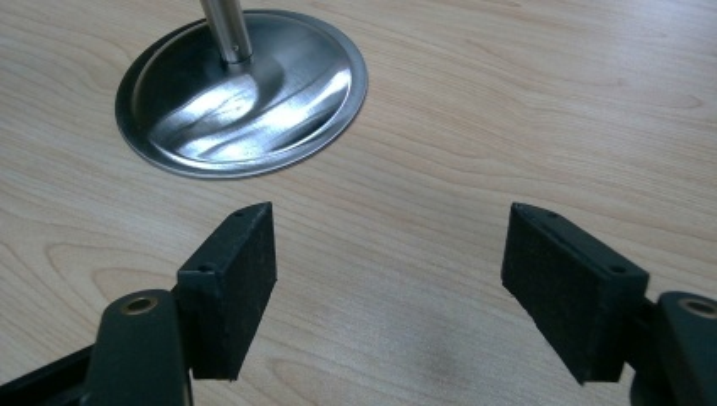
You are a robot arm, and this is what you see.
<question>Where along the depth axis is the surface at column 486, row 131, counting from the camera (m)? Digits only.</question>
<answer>0.20</answer>
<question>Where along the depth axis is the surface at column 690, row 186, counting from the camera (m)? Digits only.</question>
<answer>0.18</answer>
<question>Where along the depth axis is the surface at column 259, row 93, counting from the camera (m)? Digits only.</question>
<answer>0.21</answer>
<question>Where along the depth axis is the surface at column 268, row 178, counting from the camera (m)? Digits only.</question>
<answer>0.18</answer>
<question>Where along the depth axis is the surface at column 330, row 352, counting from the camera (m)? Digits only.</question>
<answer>0.14</answer>
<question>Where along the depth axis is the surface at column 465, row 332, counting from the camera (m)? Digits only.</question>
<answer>0.14</answer>
